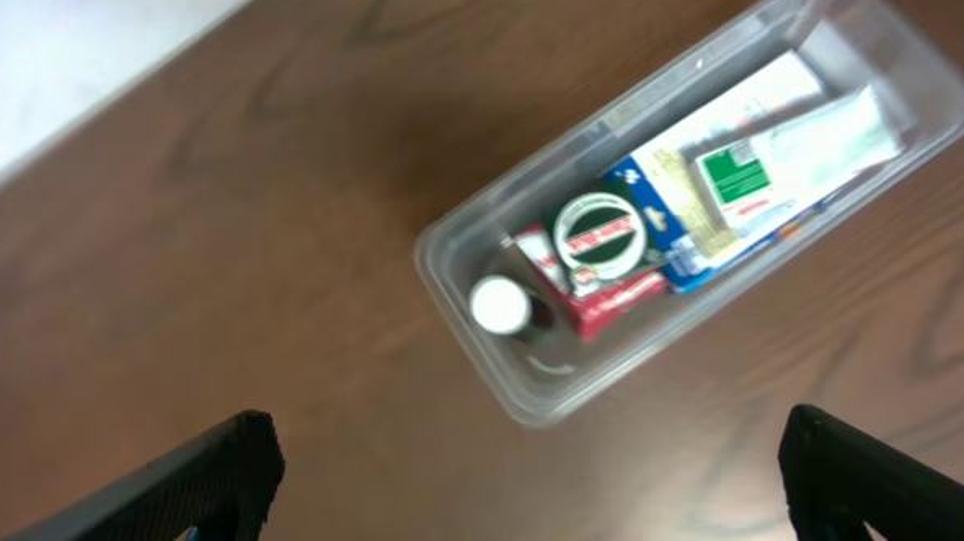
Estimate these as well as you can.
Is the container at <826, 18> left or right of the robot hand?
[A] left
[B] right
[B]
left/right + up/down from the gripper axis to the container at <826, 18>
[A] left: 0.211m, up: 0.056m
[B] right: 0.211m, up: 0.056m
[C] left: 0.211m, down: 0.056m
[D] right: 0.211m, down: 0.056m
[B]
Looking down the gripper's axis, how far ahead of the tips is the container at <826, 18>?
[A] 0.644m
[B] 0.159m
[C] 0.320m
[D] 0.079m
[C]
